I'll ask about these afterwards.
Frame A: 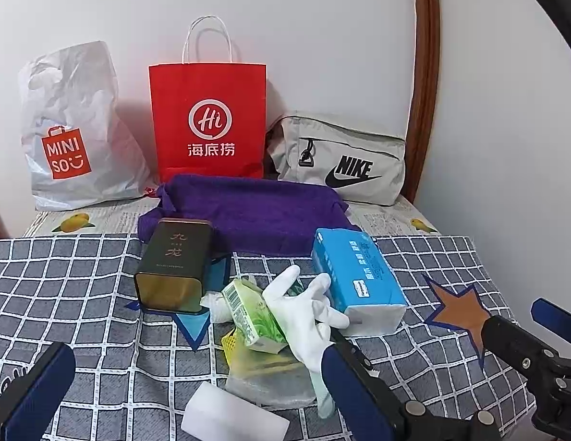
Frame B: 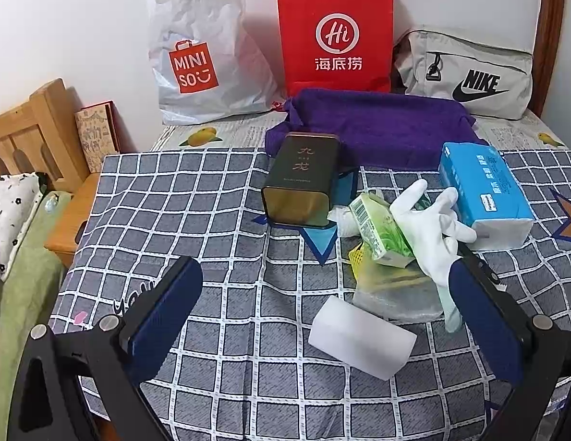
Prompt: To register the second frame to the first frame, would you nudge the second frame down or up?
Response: Down.

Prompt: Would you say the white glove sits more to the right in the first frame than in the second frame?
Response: No.

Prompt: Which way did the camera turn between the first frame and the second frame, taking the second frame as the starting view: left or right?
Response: Right.

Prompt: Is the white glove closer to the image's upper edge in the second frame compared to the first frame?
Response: Yes.

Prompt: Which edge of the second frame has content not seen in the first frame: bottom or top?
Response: Bottom.

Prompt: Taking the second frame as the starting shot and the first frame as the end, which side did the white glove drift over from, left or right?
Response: Right.

